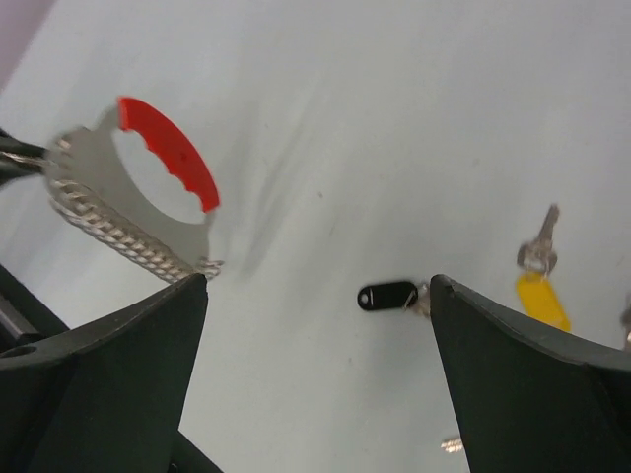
The distance between the lens and point 36,376 is 6 centimetres.
As for point 430,84 and point 30,26, the farther away is point 30,26.
The distance between the lens and point 342,282 is 32 centimetres.
The z-distance from the camera to point 455,112 is 32 centimetres.
Judging by eye, point 320,328 is 32 centimetres from the camera.
Measured from the camera, point 279,361 is 33 centimetres away.
